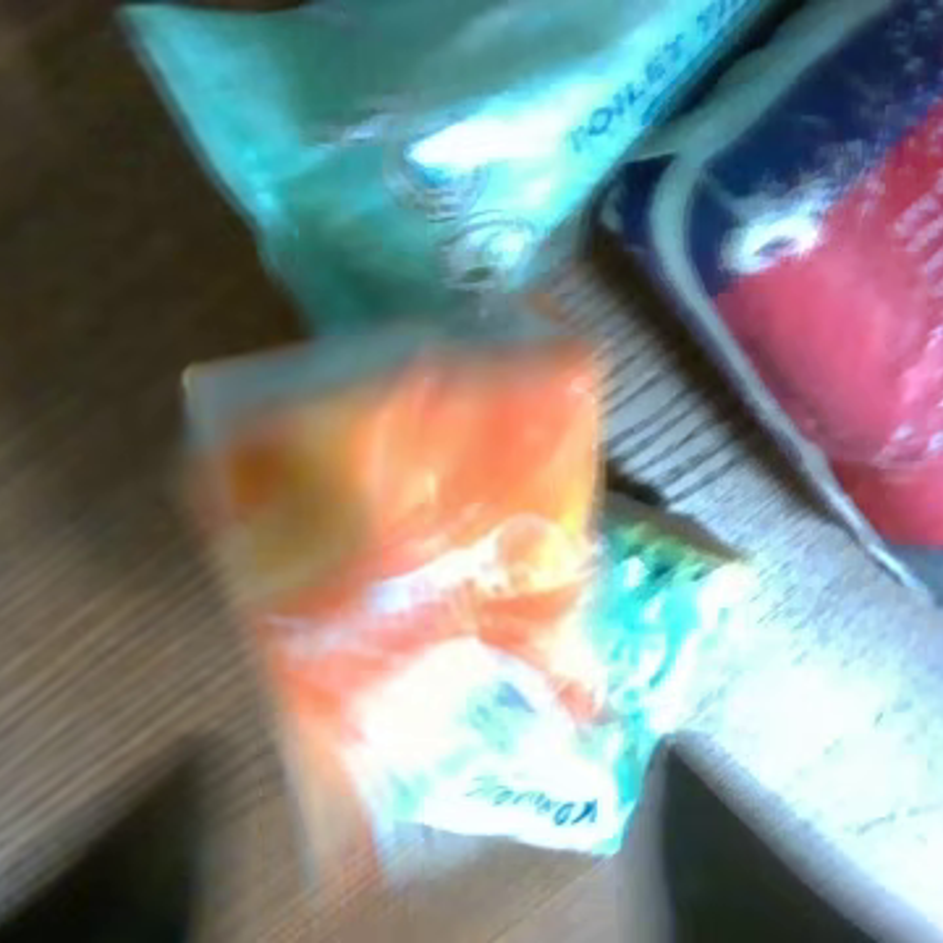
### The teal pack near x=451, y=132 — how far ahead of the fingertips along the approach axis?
5 cm

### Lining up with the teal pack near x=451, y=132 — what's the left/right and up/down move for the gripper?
right 0 cm / up 6 cm

